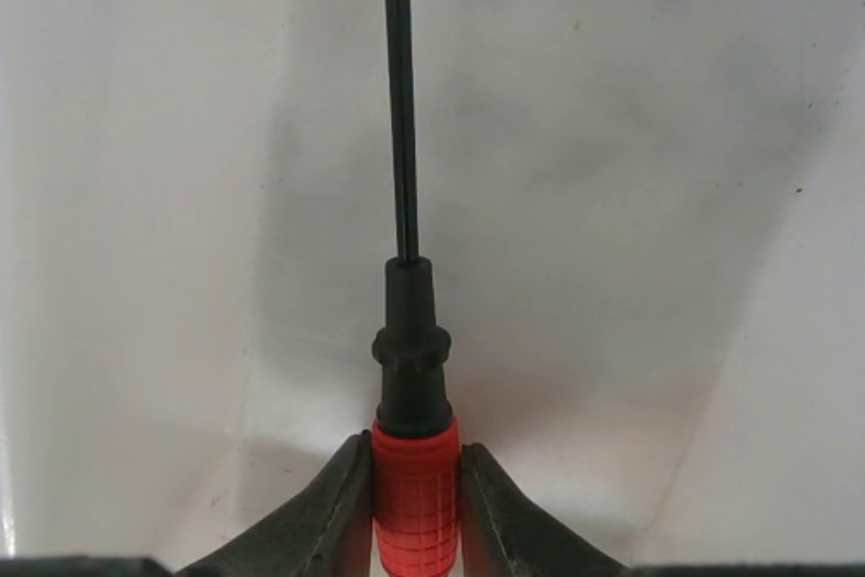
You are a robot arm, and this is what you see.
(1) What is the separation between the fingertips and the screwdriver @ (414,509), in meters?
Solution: 0.014
